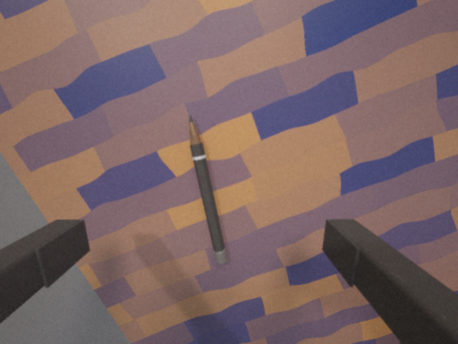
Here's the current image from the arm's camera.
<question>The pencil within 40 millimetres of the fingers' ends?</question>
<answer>yes</answer>
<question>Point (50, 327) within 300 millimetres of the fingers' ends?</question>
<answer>yes</answer>
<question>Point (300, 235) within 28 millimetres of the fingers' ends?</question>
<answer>no</answer>
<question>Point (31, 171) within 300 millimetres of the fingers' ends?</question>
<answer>yes</answer>
